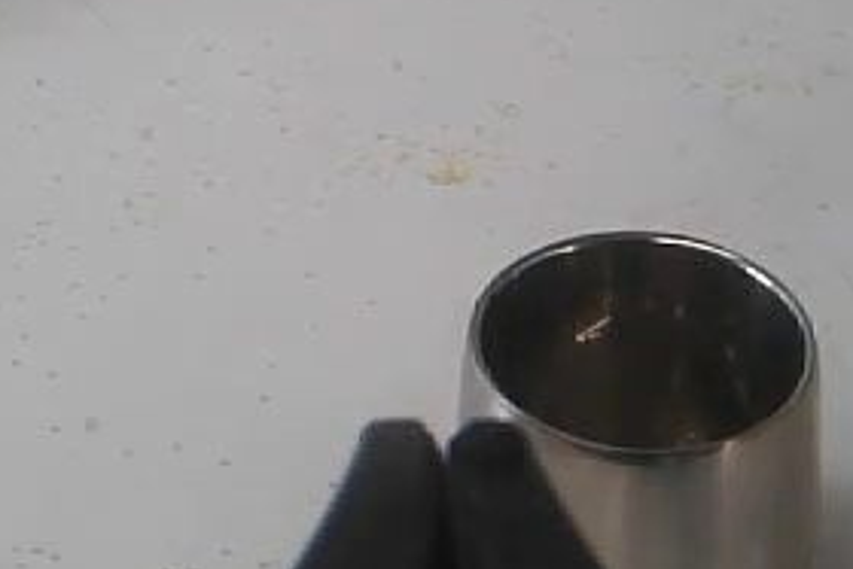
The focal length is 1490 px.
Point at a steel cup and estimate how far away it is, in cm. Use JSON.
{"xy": [647, 470], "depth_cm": 26.9}
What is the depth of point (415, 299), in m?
0.42
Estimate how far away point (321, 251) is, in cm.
43.9
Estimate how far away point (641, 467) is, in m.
0.27
